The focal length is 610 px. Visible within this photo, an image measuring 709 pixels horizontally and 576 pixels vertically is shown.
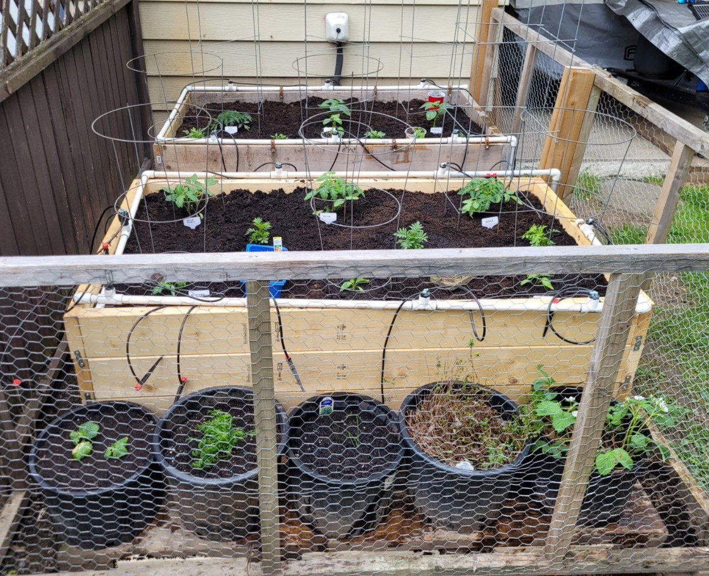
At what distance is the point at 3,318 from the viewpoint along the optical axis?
88.7 inches

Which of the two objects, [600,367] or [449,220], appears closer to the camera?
[600,367]

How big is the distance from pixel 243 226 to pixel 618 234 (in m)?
2.49

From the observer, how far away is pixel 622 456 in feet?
6.59

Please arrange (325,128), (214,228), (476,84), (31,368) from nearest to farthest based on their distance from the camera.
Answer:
(31,368) → (214,228) → (325,128) → (476,84)

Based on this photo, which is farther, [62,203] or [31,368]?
[62,203]

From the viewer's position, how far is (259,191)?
10.6 feet

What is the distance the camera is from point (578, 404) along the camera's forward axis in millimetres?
1983

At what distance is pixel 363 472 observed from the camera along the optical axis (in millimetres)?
2020

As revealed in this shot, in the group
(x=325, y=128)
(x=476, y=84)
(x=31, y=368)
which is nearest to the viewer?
(x=31, y=368)

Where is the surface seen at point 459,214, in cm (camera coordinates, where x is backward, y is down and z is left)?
(-304, -37, -53)

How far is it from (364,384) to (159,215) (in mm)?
1400

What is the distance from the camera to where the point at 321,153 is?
3658mm

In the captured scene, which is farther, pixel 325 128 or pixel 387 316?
pixel 325 128

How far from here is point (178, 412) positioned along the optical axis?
2.16 meters

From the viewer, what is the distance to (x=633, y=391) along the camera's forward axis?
2857mm

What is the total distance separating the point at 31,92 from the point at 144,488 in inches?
70.7

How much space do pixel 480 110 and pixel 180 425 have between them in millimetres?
3056

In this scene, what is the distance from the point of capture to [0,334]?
227 centimetres

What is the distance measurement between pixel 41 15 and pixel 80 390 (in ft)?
5.75

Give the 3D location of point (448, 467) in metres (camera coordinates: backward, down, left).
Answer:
(-1.98, 0.58, -0.30)

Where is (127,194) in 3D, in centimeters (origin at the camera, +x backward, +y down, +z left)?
(-301, -46, 112)

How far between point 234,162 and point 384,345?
6.17 feet
